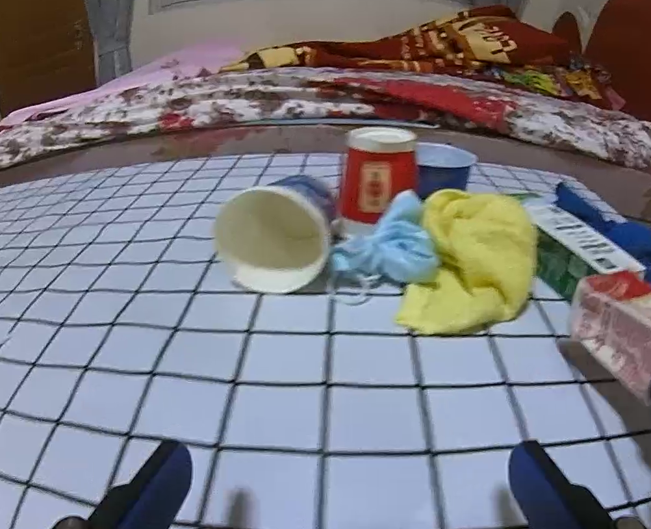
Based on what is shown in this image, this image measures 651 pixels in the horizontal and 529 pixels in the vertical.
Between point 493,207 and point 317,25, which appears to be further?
point 317,25

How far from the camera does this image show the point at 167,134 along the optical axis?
1.844ft

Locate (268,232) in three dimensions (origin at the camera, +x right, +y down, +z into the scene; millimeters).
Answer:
(-34, -19, 235)

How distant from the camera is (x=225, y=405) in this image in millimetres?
169

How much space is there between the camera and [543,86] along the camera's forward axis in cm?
111.4

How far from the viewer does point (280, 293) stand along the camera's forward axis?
247 mm

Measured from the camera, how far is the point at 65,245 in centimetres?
31.7

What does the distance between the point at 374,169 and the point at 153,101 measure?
468 mm

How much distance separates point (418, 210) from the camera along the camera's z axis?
26.1cm

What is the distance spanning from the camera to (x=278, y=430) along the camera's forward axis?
0.157 meters

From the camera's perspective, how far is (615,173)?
21.94 inches

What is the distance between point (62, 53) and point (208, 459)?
2.427 metres

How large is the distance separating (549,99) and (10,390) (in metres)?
1.357

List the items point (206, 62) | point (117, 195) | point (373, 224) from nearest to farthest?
point (373, 224)
point (117, 195)
point (206, 62)

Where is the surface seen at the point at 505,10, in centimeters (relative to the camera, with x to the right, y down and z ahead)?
(73.2, -113.7, 133.2)

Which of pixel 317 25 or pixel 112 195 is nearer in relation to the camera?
pixel 112 195

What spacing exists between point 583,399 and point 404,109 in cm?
49.6

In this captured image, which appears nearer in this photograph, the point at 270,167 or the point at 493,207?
the point at 493,207

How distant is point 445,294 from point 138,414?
0.611ft

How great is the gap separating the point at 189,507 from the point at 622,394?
21.9 cm

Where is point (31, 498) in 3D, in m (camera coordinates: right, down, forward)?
(-0.132, 0.094, 0.115)

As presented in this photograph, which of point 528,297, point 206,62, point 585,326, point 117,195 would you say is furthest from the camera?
point 206,62

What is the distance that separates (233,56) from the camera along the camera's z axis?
4.338ft
